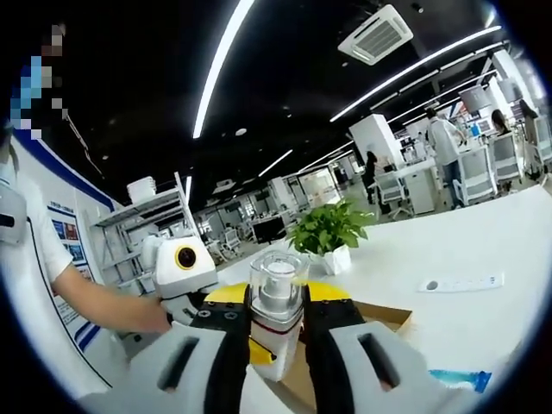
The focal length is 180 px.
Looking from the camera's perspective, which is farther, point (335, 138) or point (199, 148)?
point (335, 138)

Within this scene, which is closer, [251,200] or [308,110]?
[308,110]

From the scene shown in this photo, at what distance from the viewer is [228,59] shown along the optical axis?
1.48 m

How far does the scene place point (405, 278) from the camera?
0.47 meters

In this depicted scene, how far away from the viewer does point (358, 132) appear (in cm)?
499.7

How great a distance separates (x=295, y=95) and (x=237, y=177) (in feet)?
11.81

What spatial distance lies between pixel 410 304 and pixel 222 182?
18.720 feet

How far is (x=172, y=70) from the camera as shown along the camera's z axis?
4.115 ft

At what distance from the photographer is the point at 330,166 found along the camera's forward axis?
5.43 m

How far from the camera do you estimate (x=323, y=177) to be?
17.985 ft

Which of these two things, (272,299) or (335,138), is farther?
(335,138)

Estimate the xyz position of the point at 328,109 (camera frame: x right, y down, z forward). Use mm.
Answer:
(1147, -2128, 3604)

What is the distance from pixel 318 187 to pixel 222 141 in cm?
324.7

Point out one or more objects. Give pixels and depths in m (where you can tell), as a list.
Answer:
- potted plant (328, 230): 0.723 m
- blue packet (457, 378)
- white power strip (461, 282)
- clear cap (279, 279)
- open cardboard shoe box (384, 315): 0.350 m
- white table (466, 250)

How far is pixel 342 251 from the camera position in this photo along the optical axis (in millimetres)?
733

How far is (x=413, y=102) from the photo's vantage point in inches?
155.93

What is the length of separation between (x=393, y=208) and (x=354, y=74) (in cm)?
265.4

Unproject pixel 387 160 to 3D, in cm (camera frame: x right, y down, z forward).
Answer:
(323.6, -127.3, 453.1)
